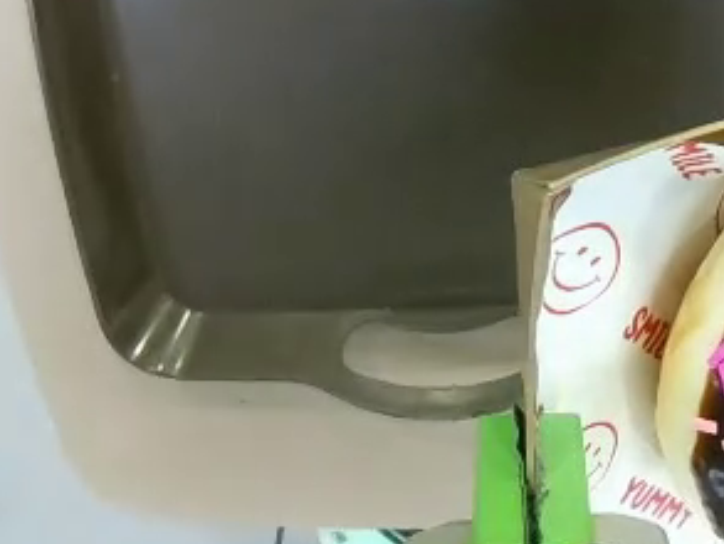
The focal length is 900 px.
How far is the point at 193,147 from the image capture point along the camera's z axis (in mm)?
361

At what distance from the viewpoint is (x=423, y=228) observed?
0.354 metres

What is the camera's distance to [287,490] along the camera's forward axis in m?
0.427

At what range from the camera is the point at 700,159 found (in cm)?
13.7

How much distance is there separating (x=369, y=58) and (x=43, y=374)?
0.782 feet

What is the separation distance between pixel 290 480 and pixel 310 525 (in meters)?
0.028

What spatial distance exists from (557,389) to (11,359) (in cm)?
36.5

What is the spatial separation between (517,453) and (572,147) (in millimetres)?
214

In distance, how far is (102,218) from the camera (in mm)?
369

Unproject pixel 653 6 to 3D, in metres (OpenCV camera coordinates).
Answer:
(0.103, -0.095, 0.297)

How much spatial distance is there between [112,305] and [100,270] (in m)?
0.017

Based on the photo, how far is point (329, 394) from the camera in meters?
0.361

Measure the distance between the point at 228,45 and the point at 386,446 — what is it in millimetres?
188

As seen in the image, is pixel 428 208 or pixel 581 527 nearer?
pixel 581 527

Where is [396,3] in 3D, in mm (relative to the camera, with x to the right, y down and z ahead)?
(11, -98, 317)

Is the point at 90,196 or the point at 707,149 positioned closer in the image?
the point at 707,149

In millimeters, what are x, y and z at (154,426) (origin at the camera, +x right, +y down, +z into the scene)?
(-103, 76, 430)

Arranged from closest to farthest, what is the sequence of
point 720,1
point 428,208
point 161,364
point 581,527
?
point 581,527 < point 720,1 < point 428,208 < point 161,364

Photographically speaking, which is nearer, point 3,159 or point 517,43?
point 517,43

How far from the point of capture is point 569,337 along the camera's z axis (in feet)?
0.476

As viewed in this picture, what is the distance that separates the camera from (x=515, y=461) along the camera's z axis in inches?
5.25

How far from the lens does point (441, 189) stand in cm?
34.5

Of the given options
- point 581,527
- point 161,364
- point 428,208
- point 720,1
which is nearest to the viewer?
point 581,527
